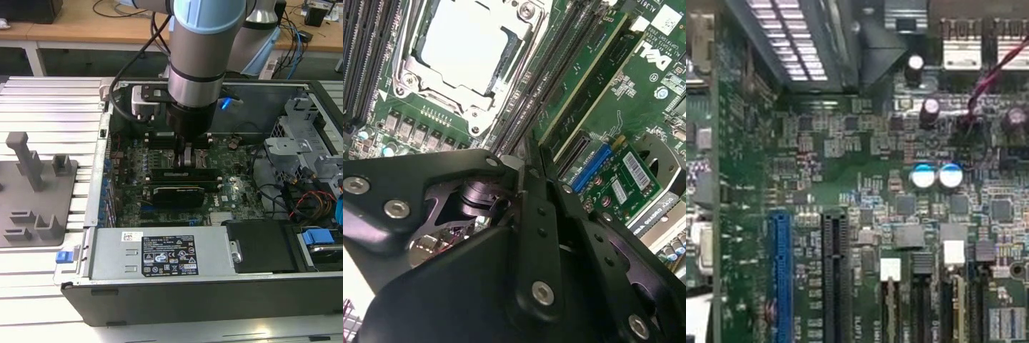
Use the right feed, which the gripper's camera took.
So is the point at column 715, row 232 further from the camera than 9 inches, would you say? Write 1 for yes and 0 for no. 0
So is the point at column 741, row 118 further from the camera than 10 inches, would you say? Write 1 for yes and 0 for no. 0
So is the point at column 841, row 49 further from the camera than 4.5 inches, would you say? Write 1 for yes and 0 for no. 1
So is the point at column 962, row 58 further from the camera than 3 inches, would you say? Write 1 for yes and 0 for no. 1
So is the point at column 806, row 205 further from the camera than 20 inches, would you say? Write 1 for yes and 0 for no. 0
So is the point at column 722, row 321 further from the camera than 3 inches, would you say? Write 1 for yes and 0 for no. 1
